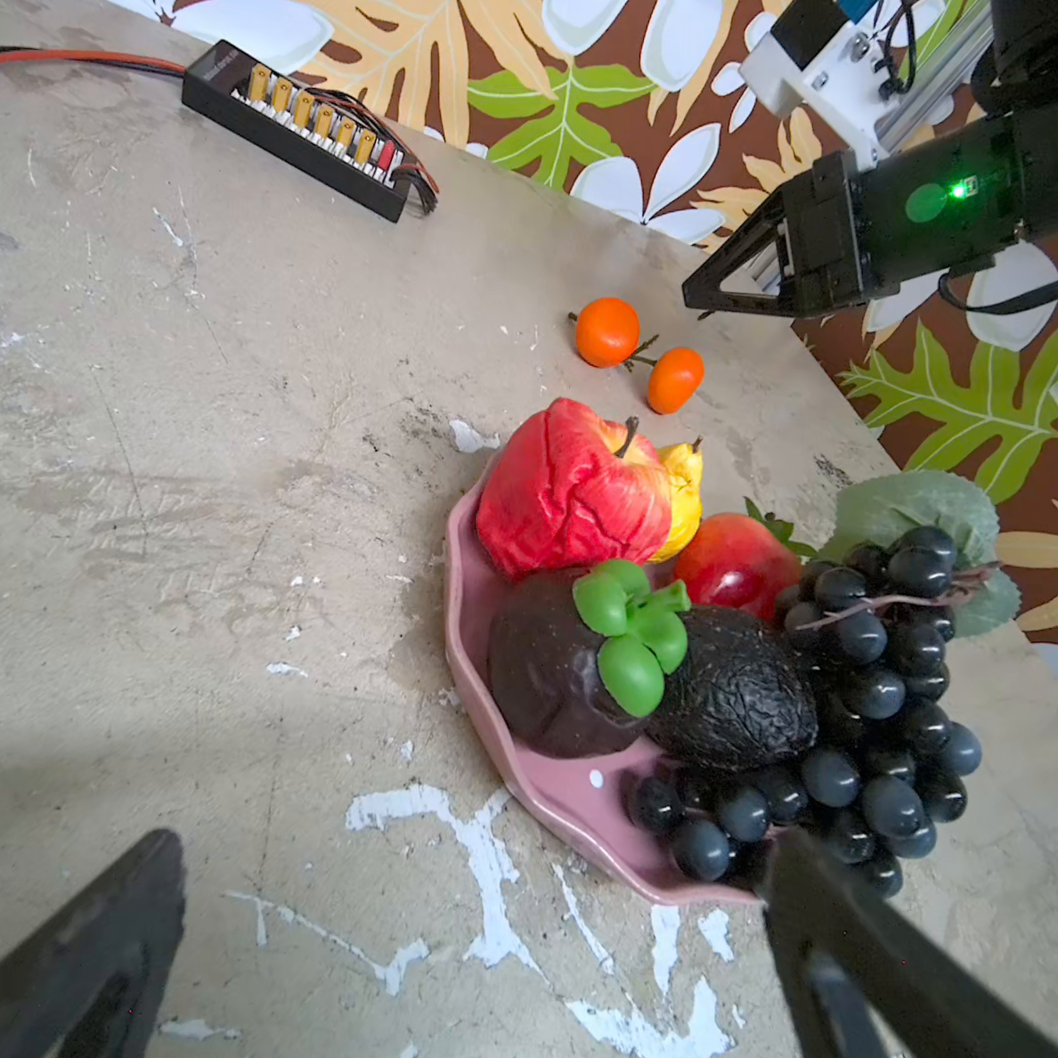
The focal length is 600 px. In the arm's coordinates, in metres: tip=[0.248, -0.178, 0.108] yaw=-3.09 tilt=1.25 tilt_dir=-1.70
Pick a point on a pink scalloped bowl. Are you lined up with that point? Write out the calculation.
Pink scalloped bowl: at (549, 786)
Spot straight below the gripper: (303, 963)
Offset right in the image ≈ 0.074 m
Offset up in the image ≈ 0.051 m
Image right, in the arm's axes = (cos(yaw), sin(yaw)) = (cos(-3.09), sin(-3.09)) = (-0.999, -0.052)
Image up, in the arm's axes = (-sin(yaw), cos(yaw)) = (0.052, -0.999)
Move = offset right × image right + offset up × image up = 0.074 × (-0.999, -0.052) + 0.051 × (0.052, -0.999) = (-0.071, -0.055) m
Target = tip + move = (0.248, -0.178) + (-0.071, -0.055) = (0.177, -0.233) m
Distance to move = √((-0.071)² + (-0.055)²) = 0.090 m
Lined up (within 0.02 m)? 0.090 ≥ 0.02, so no
